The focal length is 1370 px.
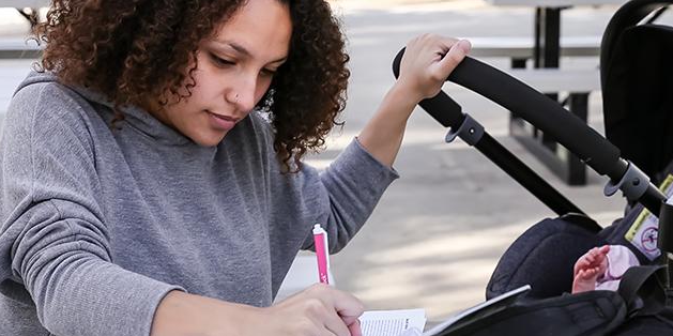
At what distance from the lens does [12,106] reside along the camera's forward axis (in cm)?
177

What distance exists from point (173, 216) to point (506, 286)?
2.11 ft

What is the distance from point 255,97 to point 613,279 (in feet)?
2.49

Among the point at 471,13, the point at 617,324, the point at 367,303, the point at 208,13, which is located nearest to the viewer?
the point at 617,324

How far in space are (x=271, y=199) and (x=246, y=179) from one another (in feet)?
0.35

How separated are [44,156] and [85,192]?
65 mm

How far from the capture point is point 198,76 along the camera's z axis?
1778mm

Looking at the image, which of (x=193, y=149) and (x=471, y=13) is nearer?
(x=193, y=149)

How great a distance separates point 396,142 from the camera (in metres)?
2.11

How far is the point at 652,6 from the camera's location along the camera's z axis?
200 centimetres

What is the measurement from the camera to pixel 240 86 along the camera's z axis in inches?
69.9

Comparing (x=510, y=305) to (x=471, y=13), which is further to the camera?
(x=471, y=13)

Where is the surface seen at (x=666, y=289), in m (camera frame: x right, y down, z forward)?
(0.38, 0.14, 1.57)

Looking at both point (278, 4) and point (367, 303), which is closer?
point (278, 4)

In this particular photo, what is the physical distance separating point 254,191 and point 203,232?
13cm

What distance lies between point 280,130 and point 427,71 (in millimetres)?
231

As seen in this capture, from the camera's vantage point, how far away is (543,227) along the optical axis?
2257mm

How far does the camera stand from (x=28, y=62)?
5.90 m

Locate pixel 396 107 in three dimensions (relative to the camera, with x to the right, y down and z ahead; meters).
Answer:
(0.09, -0.09, 2.04)

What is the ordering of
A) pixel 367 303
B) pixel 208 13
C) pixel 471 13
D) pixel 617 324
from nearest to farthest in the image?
1. pixel 617 324
2. pixel 208 13
3. pixel 367 303
4. pixel 471 13

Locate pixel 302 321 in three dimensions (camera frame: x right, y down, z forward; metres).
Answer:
(-0.04, 0.17, 1.52)

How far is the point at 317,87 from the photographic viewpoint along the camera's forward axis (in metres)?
1.95

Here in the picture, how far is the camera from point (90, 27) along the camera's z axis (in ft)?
5.84
